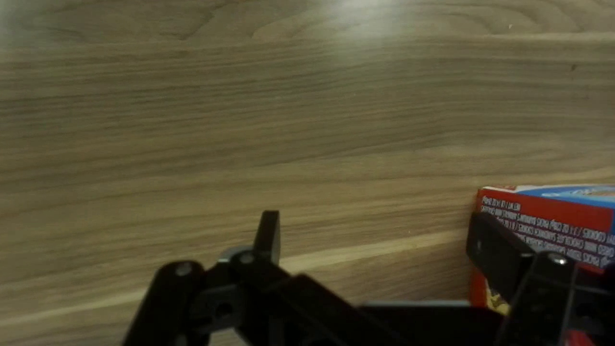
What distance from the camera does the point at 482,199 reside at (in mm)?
306

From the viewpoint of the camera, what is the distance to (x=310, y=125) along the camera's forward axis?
27.0 centimetres

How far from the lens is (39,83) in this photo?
224 mm

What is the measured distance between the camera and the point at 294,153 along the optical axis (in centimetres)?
26.9

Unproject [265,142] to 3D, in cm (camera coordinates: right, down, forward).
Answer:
(-3.2, -2.4, 26.3)

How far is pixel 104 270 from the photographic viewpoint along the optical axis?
0.244 metres

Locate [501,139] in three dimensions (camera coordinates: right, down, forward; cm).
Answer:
(17.2, -3.1, 31.5)

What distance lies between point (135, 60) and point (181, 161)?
7.4 centimetres

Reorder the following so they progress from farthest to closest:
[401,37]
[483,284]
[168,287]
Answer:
1. [483,284]
2. [401,37]
3. [168,287]

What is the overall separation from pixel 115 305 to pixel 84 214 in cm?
6.8

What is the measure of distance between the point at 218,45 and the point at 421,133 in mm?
173

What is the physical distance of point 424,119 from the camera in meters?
0.293

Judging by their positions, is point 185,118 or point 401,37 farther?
point 401,37

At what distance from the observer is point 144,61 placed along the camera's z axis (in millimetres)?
238

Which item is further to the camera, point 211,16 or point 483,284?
point 483,284

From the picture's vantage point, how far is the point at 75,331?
242 mm

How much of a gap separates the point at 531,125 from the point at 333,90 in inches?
7.53

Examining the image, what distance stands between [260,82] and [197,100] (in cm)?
4.6

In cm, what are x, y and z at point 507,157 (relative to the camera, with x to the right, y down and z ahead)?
(17.9, -1.5, 31.8)

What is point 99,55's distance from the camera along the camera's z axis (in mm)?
231

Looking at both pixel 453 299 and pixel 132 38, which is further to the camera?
pixel 453 299

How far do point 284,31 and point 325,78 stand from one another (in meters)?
0.045

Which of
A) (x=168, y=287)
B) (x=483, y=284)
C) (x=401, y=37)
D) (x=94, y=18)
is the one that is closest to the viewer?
(x=168, y=287)
